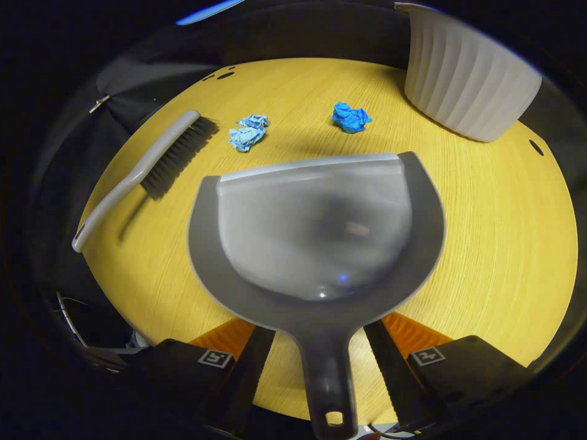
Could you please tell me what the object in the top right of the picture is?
A ribbed, pale grey container
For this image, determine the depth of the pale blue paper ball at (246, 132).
0.203m
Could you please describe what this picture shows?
A gripper holds a grey dustpan over a wooden table with a brush, two crumpled blue pieces and a ribbed pale container on it.
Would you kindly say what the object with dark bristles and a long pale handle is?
A hand brush
